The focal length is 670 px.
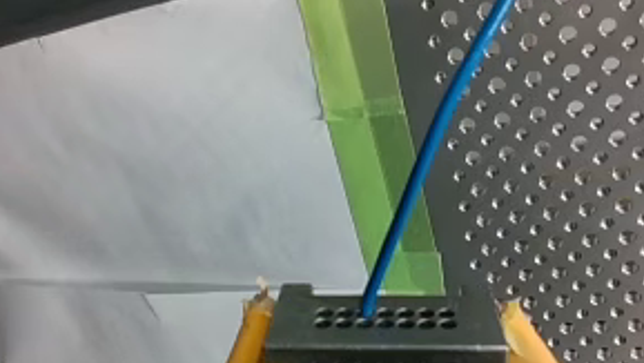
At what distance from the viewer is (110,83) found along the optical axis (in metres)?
0.46

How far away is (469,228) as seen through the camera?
1.339 ft

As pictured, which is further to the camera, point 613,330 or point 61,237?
point 61,237

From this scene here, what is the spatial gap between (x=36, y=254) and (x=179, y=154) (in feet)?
0.56

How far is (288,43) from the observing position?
1.335 feet

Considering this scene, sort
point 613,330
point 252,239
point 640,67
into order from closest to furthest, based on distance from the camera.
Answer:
1. point 640,67
2. point 613,330
3. point 252,239

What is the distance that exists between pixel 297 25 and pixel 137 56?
11.3 centimetres

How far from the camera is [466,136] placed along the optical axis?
0.39m

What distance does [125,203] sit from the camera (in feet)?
1.63

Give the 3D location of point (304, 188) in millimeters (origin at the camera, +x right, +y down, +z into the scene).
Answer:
(-11, 4, 437)

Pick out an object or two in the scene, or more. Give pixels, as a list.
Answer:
- grey metal connector [386,332]
- blue cable [435,134]

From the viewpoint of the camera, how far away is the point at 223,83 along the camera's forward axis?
431 mm

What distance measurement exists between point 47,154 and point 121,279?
0.347 feet

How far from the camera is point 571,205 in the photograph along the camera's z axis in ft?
1.25

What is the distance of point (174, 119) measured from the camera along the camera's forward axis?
1.487 ft

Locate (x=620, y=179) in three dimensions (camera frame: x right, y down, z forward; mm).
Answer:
(168, -2, 369)

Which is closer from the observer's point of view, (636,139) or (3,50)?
(636,139)

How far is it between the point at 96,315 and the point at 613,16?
431 millimetres
